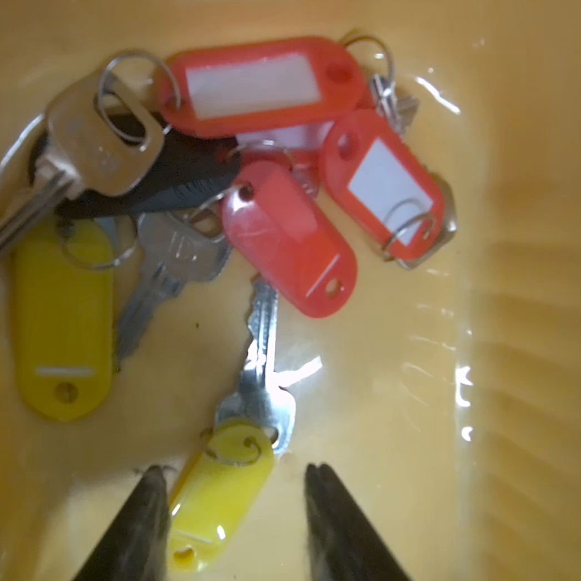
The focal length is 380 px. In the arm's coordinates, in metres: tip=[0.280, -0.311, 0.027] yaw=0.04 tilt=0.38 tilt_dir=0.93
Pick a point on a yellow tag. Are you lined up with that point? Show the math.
Yellow tag: at (219, 486)
Spot straight below the gripper: (226, 450)
Gap right in the picture ≈ -0.001 m
Gap up in the picture ≈ -0.010 m
Picture right, in the arm's axes = (cos(yaw), sin(yaw)) = (cos(0.04), sin(0.04)) = (0.999, 0.040)
Picture up, in the arm's axes = (-sin(yaw), cos(yaw)) = (-0.040, 0.999)
Move = gap right × picture right + gap up × picture up = -0.001 × (0.999, 0.040) + (-0.010) × (-0.040, 0.999) = (-0.001, -0.010) m
Goal = tip + move = (0.280, -0.311) + (-0.001, -0.010) = (0.279, -0.321) m
Distance to move = √((-0.001)² + (-0.010)²) = 0.010 m
Lined up (within 0.02 m)? 0.010 < 0.02, so yes
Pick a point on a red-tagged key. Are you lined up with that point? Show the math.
Red-tagged key: at (275, 224)
Spot straight below the gripper: (226, 450)
Gap right in the picture ≈ 0.011 m
Gap up in the picture ≈ 0.061 m
Picture right, in the arm's axes = (cos(yaw), sin(yaw)) = (cos(0.04), sin(0.04)) = (0.999, 0.040)
Picture up, in the arm's axes = (-sin(yaw), cos(yaw)) = (-0.040, 0.999)
Move = gap right × picture right + gap up × picture up = 0.011 × (0.999, 0.040) + 0.061 × (-0.040, 0.999) = (0.009, 0.061) m
Goal = tip + move = (0.280, -0.311) + (0.009, 0.061) = (0.289, -0.250) m
Distance to move = √(0.009² + 0.061²) = 0.062 m
Lined up (within 0.02 m)? 0.062 ≥ 0.02, so no
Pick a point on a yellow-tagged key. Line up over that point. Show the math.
Yellow-tagged key: at (63, 296)
Spot straight below the gripper: (226, 450)
Gap right in the picture ≈ -0.039 m
Gap up in the picture ≈ 0.045 m
Picture right, in the arm's axes = (cos(yaw), sin(yaw)) = (cos(0.04), sin(0.04)) = (0.999, 0.040)
Picture up, in the arm's axes = (-sin(yaw), cos(yaw)) = (-0.040, 0.999)
Move = gap right × picture right + gap up × picture up = -0.039 × (0.999, 0.040) + 0.045 × (-0.040, 0.999) = (-0.041, 0.043) m
Goal = tip + move = (0.280, -0.311) + (-0.041, 0.043) = (0.239, -0.268) m
Distance to move = √((-0.041)² + 0.043²) = 0.059 m
Lined up already (within 0.02 m)? 0.059 ≥ 0.02, so no
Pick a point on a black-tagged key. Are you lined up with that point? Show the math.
Black-tagged key: at (193, 171)
Spot straight below the gripper: (226, 450)
Gap right in the picture ≈ -0.007 m
Gap up in the picture ≈ 0.072 m
Picture right, in the arm's axes = (cos(yaw), sin(yaw)) = (cos(0.04), sin(0.04)) = (0.999, 0.040)
Picture up, in the arm's axes = (-sin(yaw), cos(yaw)) = (-0.040, 0.999)
Move = gap right × picture right + gap up × picture up = -0.007 × (0.999, 0.040) + 0.072 × (-0.040, 0.999) = (-0.010, 0.072) m
Goal = tip + move = (0.280, -0.311) + (-0.010, 0.072) = (0.270, -0.239) m
Distance to move = √((-0.010)² + 0.072²) = 0.073 m
Lined up (within 0.02 m)? 0.073 ≥ 0.02, so no
